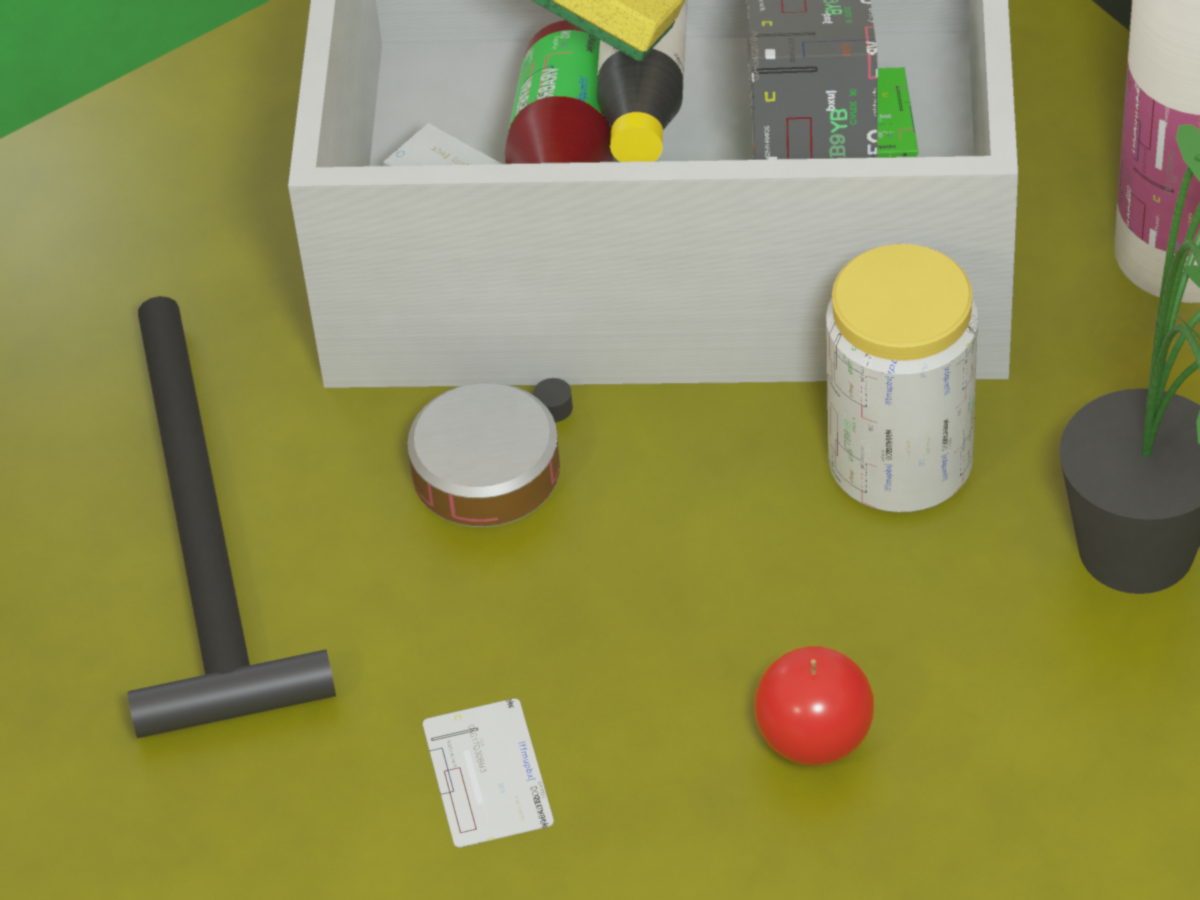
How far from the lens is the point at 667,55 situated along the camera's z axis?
6.910 ft

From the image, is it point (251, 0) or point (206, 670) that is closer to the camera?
point (206, 670)

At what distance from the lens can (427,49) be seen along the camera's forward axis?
229.0cm

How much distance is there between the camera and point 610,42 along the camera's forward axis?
2077 millimetres

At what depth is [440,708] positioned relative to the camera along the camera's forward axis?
1961 millimetres

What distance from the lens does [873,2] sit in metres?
2.253

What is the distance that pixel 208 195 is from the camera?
2222mm

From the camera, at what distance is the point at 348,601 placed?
2012 millimetres

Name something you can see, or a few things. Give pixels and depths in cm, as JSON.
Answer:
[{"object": "bottle", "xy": [642, 93], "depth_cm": 208.5}, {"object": "hammer", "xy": [207, 564], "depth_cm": 200.2}]

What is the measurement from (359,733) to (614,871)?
167 mm

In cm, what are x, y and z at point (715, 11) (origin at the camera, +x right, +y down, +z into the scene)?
(7.3, -27.6, 226.3)

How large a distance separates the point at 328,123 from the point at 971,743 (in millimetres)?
506

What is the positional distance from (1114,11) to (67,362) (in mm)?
822

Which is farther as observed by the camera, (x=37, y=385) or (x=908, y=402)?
(x=37, y=385)

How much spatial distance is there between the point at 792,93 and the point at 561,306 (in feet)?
0.585

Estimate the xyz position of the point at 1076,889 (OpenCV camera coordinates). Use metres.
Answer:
(0.247, 0.228, 1.864)

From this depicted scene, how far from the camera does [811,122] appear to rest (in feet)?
6.730

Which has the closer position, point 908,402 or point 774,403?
point 908,402
